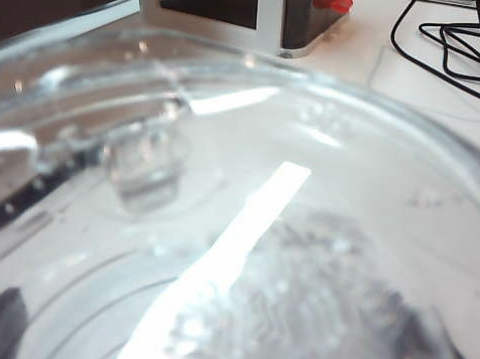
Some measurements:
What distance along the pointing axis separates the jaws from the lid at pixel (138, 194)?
Along the gripper's pointing direction, the lid at pixel (138, 194) lies ahead of the fingertips by 0.110 m.
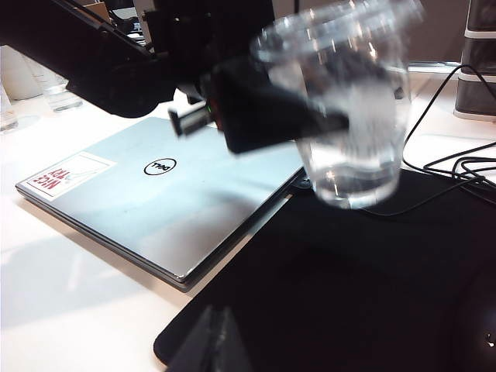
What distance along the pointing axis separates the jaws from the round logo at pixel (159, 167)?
Along the gripper's pointing direction, the round logo at pixel (159, 167) lies ahead of the fingertips by 0.315 m.
